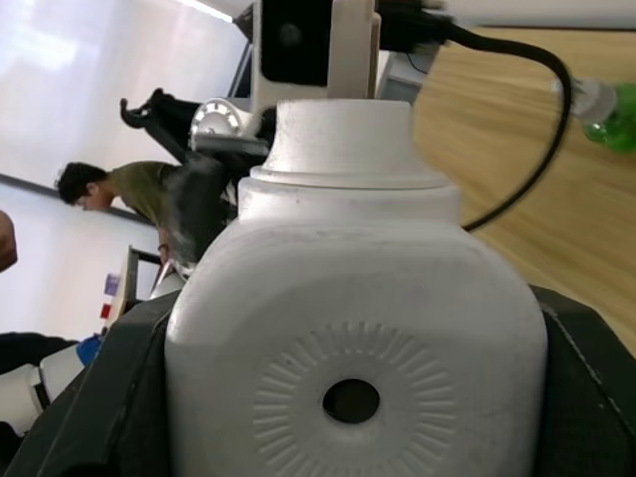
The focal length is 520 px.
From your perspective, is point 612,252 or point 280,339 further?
point 612,252

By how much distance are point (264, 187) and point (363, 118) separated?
19mm

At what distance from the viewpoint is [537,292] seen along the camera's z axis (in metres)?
0.089

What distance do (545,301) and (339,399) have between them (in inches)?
1.46

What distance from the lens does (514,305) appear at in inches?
2.95

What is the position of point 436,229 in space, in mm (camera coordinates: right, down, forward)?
(17, -1, 77)

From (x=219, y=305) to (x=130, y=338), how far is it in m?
0.016

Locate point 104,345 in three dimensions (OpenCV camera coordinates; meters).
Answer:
(-0.032, 0.016, 0.074)

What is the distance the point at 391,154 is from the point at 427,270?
2.0 centimetres

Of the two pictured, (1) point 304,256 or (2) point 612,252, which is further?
(2) point 612,252

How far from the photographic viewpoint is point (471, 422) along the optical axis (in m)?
0.075

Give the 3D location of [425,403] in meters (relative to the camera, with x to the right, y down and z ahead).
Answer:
(0.016, 0.024, 0.075)

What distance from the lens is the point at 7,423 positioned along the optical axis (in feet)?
1.115

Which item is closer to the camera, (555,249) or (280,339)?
(280,339)

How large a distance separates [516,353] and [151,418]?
0.171 feet

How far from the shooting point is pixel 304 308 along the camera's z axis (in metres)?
0.071

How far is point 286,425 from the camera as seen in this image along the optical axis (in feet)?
0.248

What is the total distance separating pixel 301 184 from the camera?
0.258 ft

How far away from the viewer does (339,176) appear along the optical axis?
0.078 meters

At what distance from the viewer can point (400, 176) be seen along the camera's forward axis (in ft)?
0.262
